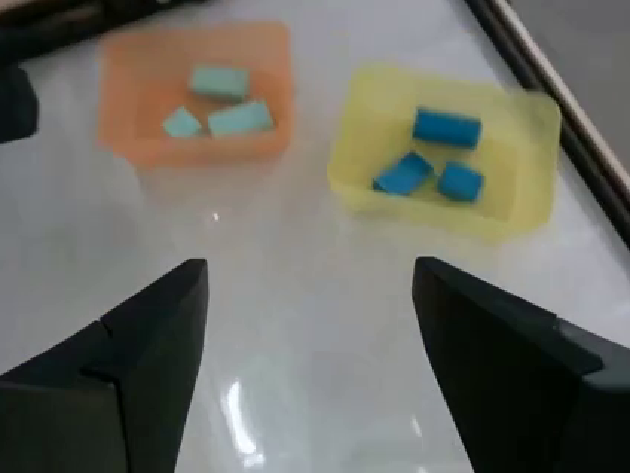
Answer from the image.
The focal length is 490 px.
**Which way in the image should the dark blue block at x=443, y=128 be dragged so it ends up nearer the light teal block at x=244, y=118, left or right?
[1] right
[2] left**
[2] left

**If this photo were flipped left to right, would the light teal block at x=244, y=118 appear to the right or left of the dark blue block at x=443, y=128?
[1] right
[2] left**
[1] right

